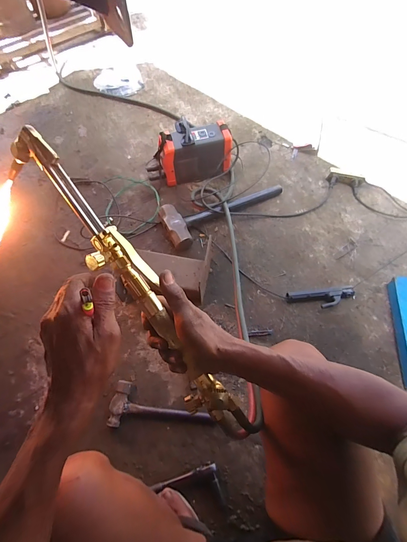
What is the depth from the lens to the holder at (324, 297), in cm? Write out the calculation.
Edge pixels: (286, 300), (355, 293)
Physical span parallel to the image plane ≈ 19.9 cm
Span in the image = sqrt((355 - 286)^2 + (300 - 293)^2) = 69 px
Focal length ≈ 280 px
Distance from the camera = focal length * physical span / span in the image = 280 * 19.9 / 69 = 80.8 cm
